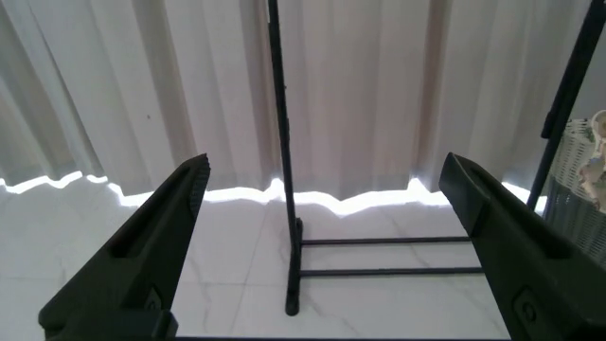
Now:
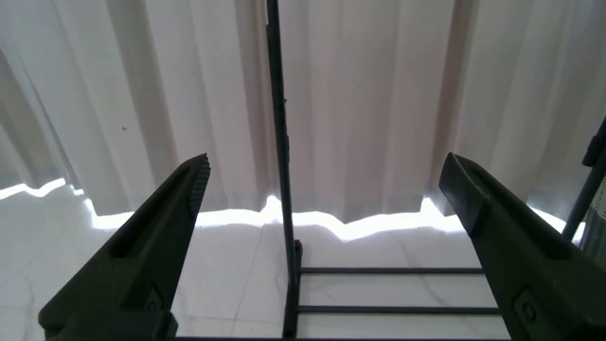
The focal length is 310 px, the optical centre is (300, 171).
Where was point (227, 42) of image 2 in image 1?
[233, 39]
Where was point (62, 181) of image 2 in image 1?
[78, 173]
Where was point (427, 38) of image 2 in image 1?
[410, 32]
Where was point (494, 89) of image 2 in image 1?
[471, 76]
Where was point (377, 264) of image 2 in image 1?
[370, 236]
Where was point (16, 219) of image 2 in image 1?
[41, 205]
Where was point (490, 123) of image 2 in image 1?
[469, 107]
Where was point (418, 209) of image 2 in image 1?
[405, 187]
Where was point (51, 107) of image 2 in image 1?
[75, 101]
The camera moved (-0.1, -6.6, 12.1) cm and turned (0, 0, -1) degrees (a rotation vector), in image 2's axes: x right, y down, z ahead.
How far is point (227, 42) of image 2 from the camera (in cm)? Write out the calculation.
Match in image 1: (233, 39)
Lens distortion: small
Without the rotation = (233, 39) rotated by (0, 0, 1) degrees = (235, 38)
Parallax in x = 235 - 227 = 8 px, too small to triangulate
Depth by eye ≈ 96.8 cm
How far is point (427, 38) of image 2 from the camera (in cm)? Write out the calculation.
Match in image 1: (410, 32)
Lens distortion: small
Without the rotation = (410, 32) rotated by (0, 0, 1) degrees = (412, 34)
Parallax in x = 412 - 427 = -15 px
Pixels from centre = 412 - 300 = 112 px
Depth = (focal length * move right - pixels from centre * move ahead) / parallax = (310 * (-0.1) - 112 * 12.1) / (-15) = (-31 - 1355.2) / (-15) = -1386.2 / (-15) = 92.4 cm
